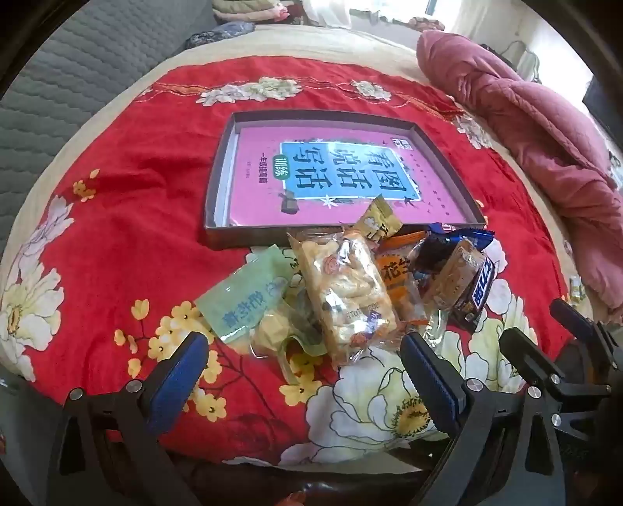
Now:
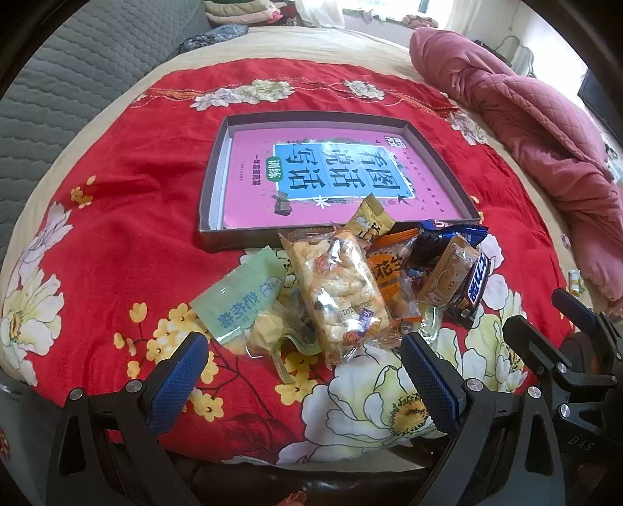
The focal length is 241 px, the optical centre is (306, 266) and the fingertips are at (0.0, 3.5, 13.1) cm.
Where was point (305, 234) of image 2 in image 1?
[313, 234]
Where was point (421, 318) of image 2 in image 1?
[427, 321]
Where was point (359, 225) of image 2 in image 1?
[368, 227]
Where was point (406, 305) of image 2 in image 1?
[412, 308]
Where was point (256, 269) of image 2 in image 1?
[262, 268]
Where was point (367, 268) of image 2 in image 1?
[375, 270]
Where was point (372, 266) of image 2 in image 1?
[380, 268]
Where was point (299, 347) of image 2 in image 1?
[304, 348]
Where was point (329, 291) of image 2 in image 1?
[337, 292]
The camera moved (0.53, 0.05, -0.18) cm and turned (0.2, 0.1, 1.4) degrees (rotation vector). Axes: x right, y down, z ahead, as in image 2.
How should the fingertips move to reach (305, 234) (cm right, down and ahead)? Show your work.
In image 1: (313, 234)
Lens distortion: small
Corrected for the turn = (313, 234) rotated by (-0.2, -0.1, -1.4) degrees = (312, 235)
Disparity in x = 312 - 305 = 7 px, too small to triangulate
Depth ≈ 16.8 cm
Right of the camera = (x - centre x) * depth / focal length = (305 - 306) * 16.8 / 241 = -0.1 cm
Down from the camera = (y - centre y) * depth / focal length = (234 - 266) * 16.8 / 241 = -2.2 cm
Offset = (right, down, depth) - fingertips = (-0.1, -2.2, 16.8) - (0.0, 3.5, 13.1) = (-0.1, -5.7, 3.7) cm
Would closing now pinch that exact spot? no
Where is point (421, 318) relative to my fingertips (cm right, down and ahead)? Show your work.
In image 1: (427, 321)
Lens distortion: too large to triangulate
Depth ≈ 16.3 cm
Right of the camera ≈ 8.6 cm
Down from the camera ≈ 3.9 cm
Offset = (right, down, depth) - fingertips = (8.6, 3.9, 16.3) - (0.0, 3.5, 13.1) = (8.6, 0.4, 3.2) cm
Would closing now pinch that exact spot? no
